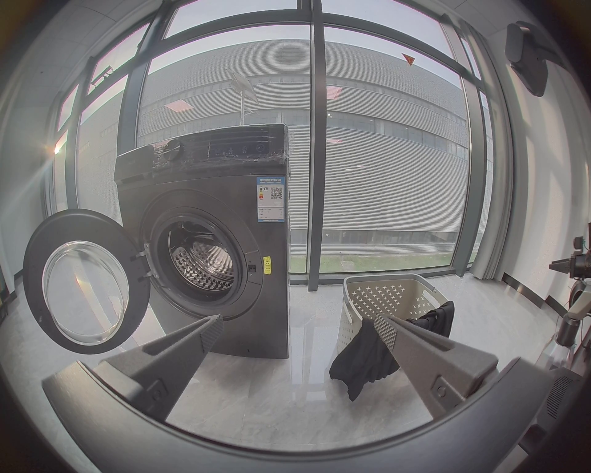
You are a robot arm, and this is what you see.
<question>How much greater is the camera distance to the surface at <196, 258> than to the surface at <159, 216>?</question>
<answer>~6.8 inches.</answer>
<question>How much greater is the camera distance to the surface at <429, 242> than to the surface at <424, 178>?</question>
<answer>~7.0 inches.</answer>
<question>what depth is the surface at <344, 112> at</question>
<answer>~32.4 inches.</answer>
